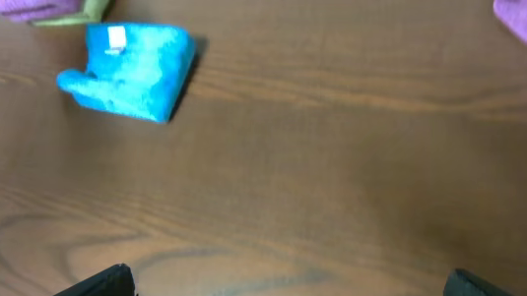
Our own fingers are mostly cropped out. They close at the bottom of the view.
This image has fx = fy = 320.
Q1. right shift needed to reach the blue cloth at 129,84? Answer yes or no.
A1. No

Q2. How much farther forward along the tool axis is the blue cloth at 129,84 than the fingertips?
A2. Around 31.9 cm forward.

